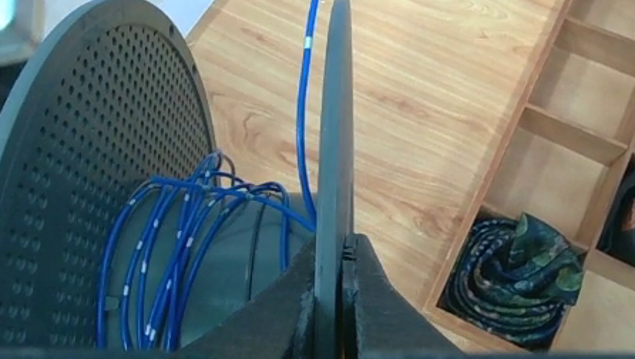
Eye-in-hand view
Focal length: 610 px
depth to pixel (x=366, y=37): 54 cm
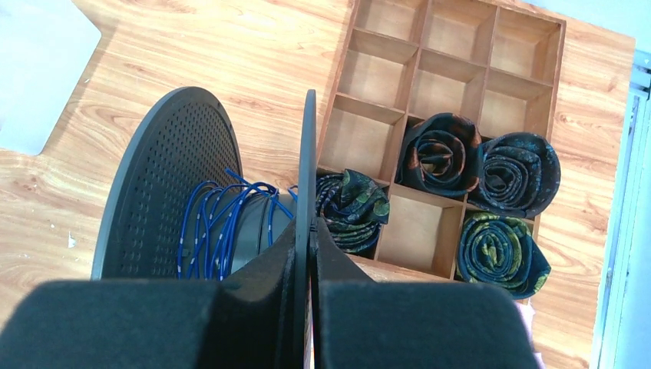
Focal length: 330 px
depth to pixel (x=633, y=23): 45 cm
